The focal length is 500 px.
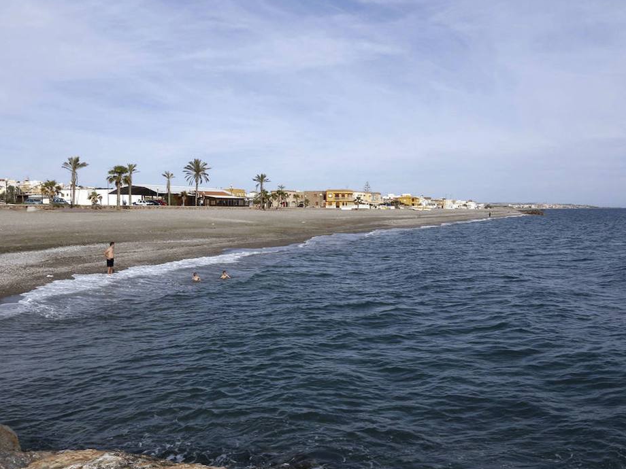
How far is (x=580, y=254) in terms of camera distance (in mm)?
45164

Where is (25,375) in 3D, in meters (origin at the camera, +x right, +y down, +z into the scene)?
(-7.01, 3.45, 12.12)

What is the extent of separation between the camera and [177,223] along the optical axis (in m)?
58.5

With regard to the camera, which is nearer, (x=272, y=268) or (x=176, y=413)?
(x=176, y=413)

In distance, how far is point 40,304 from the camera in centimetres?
1882

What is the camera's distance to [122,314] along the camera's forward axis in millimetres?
18373

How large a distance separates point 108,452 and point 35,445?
9.36 ft

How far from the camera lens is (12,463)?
690 centimetres

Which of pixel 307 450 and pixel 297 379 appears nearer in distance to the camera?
pixel 307 450

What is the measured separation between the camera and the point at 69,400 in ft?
35.8

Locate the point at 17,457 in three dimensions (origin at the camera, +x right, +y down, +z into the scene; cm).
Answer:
(-420, 318, 705)

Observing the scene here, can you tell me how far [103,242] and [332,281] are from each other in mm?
19576

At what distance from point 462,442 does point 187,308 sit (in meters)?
13.2

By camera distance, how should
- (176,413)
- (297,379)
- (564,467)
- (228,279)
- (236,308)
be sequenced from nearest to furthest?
(564,467) → (176,413) → (297,379) → (236,308) → (228,279)

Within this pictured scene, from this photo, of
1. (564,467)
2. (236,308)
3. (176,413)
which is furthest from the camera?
(236,308)

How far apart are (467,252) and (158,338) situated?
118ft

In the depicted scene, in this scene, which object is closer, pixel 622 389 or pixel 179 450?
pixel 179 450

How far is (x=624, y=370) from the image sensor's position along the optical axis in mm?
13164

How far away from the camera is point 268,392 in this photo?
460 inches

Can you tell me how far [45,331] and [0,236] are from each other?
2566cm

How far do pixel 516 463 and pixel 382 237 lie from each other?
5246 centimetres

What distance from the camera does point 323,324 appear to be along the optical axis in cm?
1826

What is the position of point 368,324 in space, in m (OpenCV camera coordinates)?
(2.07, 3.37, 18.41)
